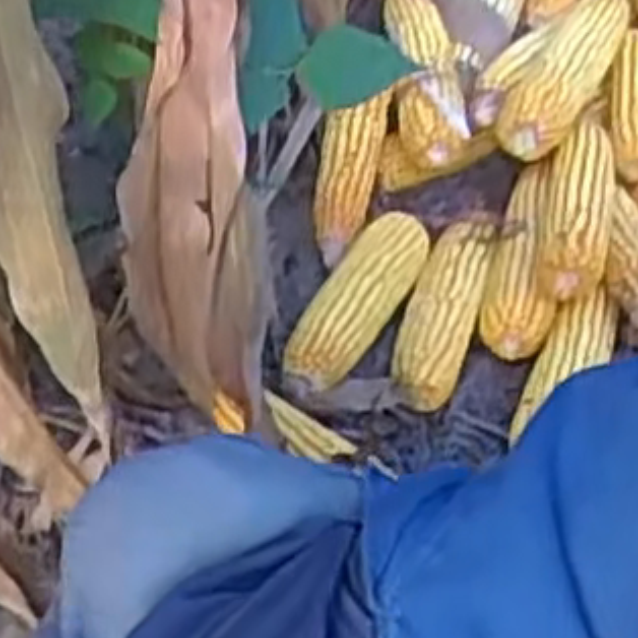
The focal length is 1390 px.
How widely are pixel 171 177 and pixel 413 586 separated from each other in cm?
56.5

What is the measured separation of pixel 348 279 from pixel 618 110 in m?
0.306

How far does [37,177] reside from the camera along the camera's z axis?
75.0 centimetres

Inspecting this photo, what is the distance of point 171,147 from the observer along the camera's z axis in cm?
92.7

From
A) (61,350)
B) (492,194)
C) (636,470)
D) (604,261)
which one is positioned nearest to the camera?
(636,470)

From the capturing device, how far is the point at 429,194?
128.0 centimetres

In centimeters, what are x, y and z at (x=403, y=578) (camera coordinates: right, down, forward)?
(2.6, 8.2, 43.6)

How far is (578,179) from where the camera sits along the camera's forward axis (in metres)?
1.188

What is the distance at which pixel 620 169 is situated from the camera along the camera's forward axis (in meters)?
1.255

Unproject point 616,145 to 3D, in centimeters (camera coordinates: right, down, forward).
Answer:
(26.4, -15.4, 125.8)

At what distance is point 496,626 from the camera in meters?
0.410

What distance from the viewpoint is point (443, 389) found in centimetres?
112.9

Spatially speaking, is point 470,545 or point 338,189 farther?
point 338,189

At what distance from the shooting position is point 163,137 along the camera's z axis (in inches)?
35.94

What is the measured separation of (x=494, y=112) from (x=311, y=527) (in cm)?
83.6

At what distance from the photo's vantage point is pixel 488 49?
53.88 inches

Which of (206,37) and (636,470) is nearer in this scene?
(636,470)

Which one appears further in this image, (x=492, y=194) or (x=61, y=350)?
(x=492, y=194)

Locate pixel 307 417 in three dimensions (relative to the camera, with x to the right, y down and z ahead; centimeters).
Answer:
(-0.9, 7.7, 108.9)

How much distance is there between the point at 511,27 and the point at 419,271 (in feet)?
1.105

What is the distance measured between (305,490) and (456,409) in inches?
25.22

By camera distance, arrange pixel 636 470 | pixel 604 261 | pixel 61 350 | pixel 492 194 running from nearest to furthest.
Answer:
pixel 636 470 < pixel 61 350 < pixel 604 261 < pixel 492 194

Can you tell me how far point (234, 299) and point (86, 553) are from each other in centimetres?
46.4
